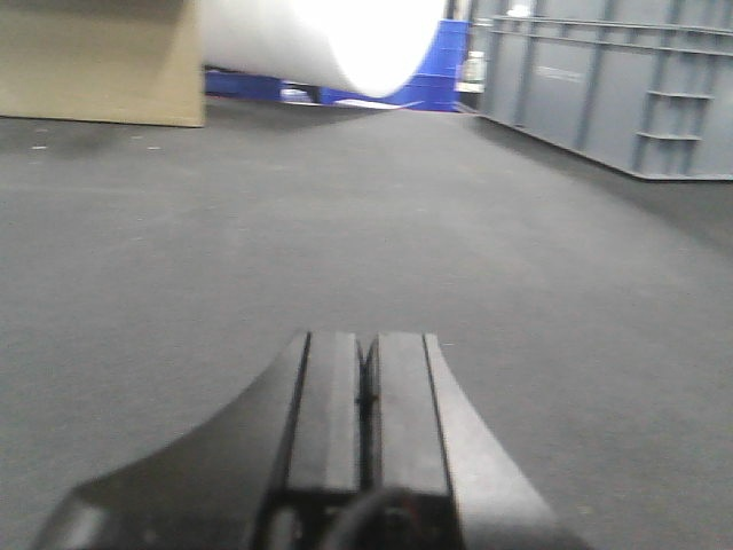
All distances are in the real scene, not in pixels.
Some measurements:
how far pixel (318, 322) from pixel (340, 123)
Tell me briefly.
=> Estimated: 80.0 cm.
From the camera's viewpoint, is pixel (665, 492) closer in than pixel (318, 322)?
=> yes
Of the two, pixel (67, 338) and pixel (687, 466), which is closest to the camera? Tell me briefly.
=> The closer one is pixel (687, 466).
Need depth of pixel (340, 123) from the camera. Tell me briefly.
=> Approximately 114.8 cm.
